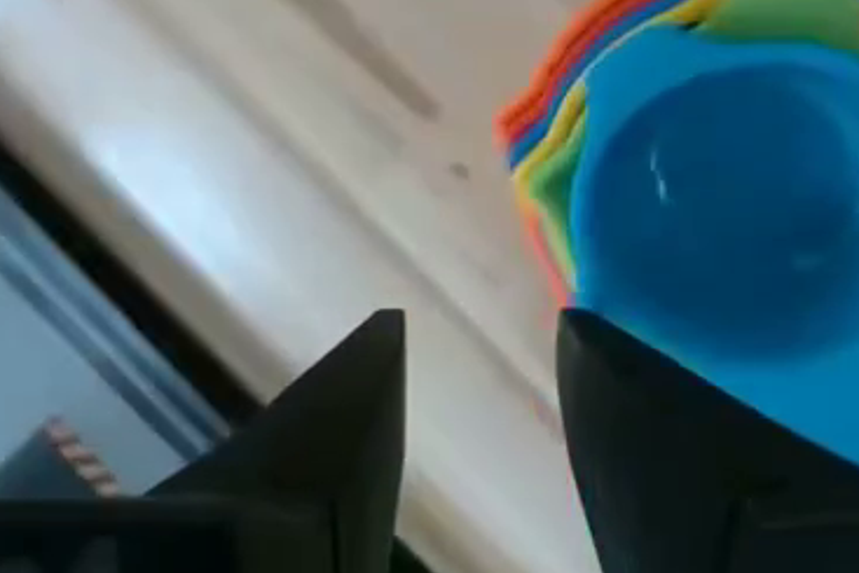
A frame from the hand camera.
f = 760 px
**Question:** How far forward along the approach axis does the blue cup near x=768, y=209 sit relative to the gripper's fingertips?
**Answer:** 35 millimeters.

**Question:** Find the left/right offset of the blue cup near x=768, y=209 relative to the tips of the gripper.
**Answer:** 54 millimeters to the right.

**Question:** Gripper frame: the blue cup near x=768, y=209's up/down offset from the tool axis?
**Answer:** 9 millimeters up.

